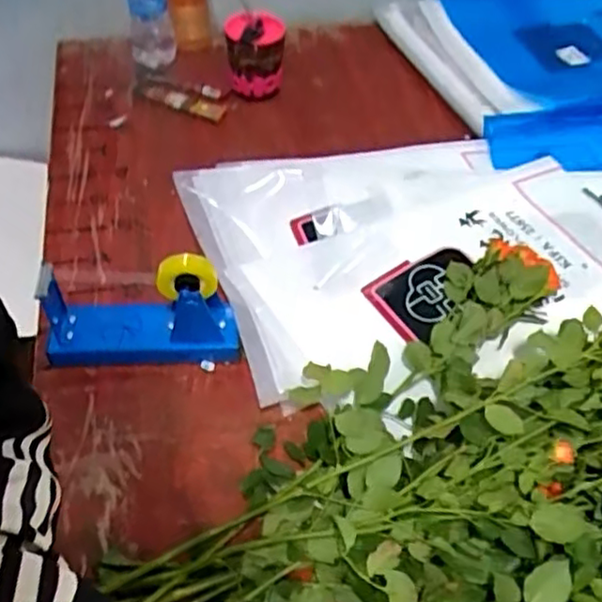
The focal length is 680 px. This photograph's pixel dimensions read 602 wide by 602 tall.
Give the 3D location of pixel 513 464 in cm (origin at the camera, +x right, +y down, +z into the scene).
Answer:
(19.7, 15.2, 63.0)

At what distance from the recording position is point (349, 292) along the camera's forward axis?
2.637ft

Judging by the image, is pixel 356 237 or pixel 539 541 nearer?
pixel 539 541

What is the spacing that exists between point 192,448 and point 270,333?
14.7 cm

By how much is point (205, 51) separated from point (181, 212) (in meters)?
0.335

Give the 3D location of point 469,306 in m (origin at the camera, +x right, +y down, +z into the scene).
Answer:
(0.183, 0.006, 0.741)

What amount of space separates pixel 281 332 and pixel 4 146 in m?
0.829

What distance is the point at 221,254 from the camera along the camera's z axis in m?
0.820

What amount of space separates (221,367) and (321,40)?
2.081 feet

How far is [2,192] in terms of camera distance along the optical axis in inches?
51.01

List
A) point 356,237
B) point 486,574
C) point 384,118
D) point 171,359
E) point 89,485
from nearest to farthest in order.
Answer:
1. point 486,574
2. point 89,485
3. point 171,359
4. point 356,237
5. point 384,118

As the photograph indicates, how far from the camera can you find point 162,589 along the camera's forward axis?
588 millimetres

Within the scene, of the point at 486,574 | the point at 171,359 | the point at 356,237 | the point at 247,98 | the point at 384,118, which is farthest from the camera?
the point at 384,118

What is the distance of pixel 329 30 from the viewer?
1163 mm

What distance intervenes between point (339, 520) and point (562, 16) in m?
0.957

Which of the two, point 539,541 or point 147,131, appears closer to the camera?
point 539,541

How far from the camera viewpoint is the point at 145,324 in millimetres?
742

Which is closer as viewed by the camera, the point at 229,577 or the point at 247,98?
the point at 229,577

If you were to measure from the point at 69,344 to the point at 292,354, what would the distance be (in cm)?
23.3

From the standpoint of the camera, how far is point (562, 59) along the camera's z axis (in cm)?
109.9

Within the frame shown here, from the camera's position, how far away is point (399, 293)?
784mm

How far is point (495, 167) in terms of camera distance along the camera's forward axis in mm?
934

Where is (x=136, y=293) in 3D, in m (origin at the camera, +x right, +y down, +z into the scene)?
(-0.193, -0.009, 0.798)
